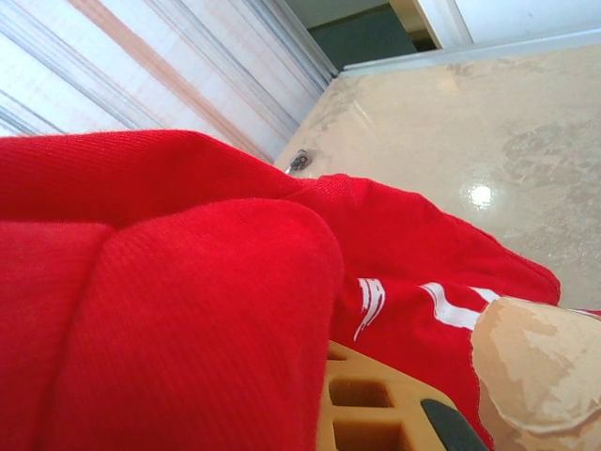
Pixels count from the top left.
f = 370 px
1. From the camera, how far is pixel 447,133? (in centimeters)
48.9 cm
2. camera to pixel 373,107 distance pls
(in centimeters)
64.1 cm
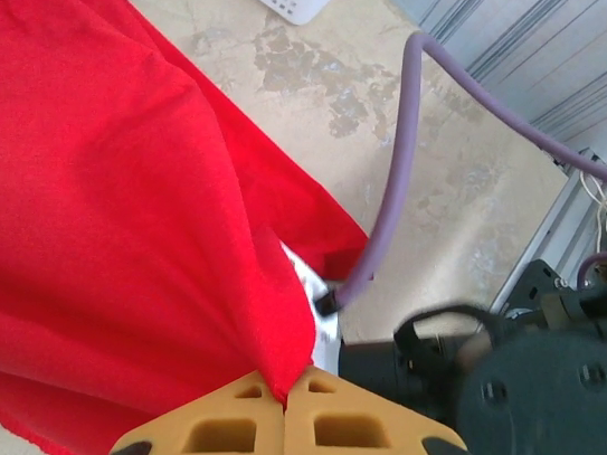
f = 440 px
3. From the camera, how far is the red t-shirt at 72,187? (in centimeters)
21.6 cm
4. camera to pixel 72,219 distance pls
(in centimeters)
20.4 cm
